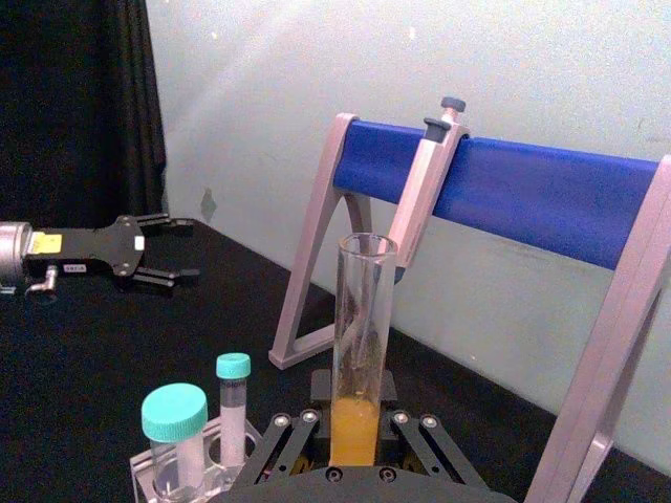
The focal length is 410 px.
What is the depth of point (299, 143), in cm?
62.9
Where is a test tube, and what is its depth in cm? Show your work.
Pixel: (234, 366)
Edge pixels: (233, 353), (233, 466)
Span in pixels = 466 - 353 = 113 px
Real span ≈ 7.1 cm
Depth = focal length × real span / span in pixels = 410 × 7.1 / 113 = 25.8 cm
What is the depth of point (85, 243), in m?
0.389
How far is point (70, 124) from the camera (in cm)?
87.3
